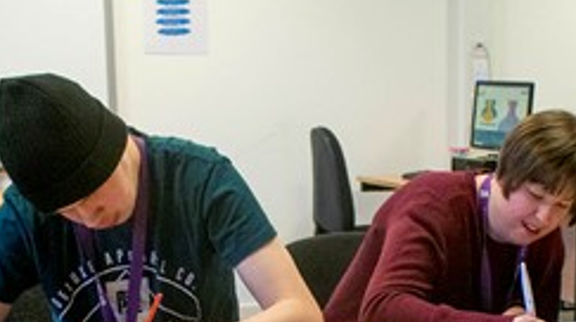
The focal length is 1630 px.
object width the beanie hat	0.6ft.
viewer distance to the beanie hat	7.2ft.
